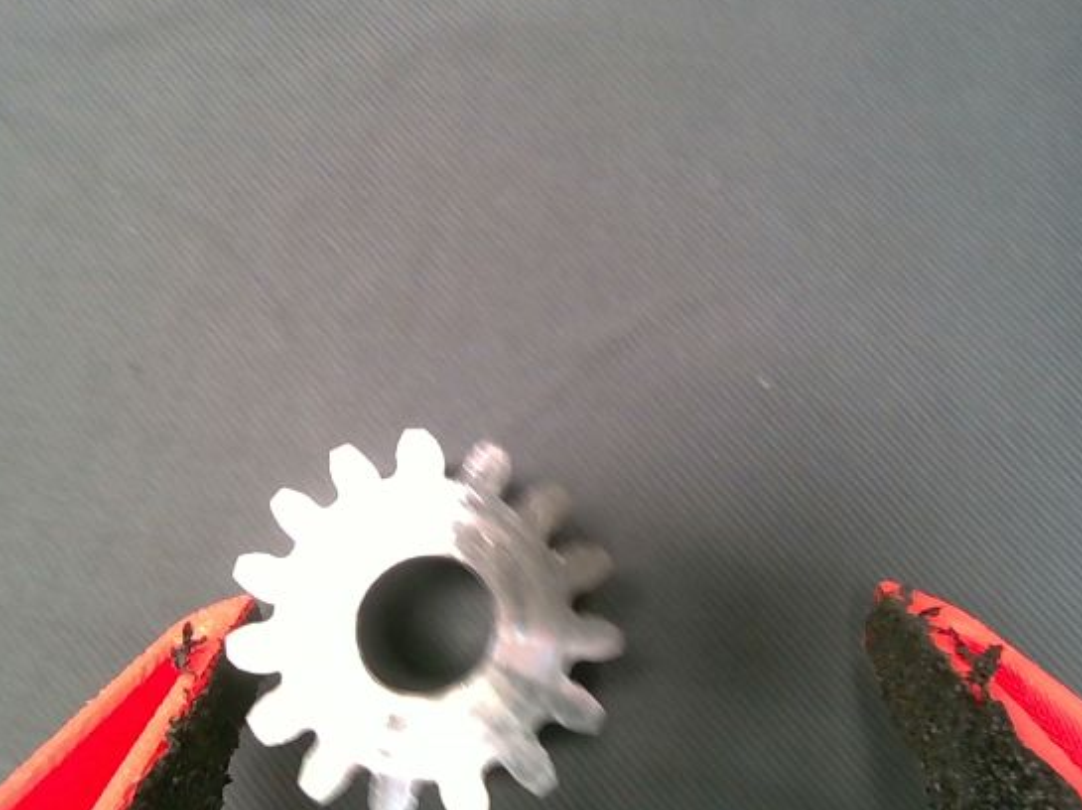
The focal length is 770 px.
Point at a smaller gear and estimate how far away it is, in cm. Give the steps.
Pixel: (324, 590)
Edge pixels: (306, 795), (514, 502)
Span in the image = √((514 − 306)² + (795 − 502)²) = 359 px
Actual span ≈ 3.6 cm
Distance from the camera = focal length × actual span ÷ span in the image = 770 × 3.6 ÷ 359 = 7.7 cm
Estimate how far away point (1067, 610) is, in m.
0.101
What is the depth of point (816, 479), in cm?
10.6
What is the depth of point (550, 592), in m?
0.082
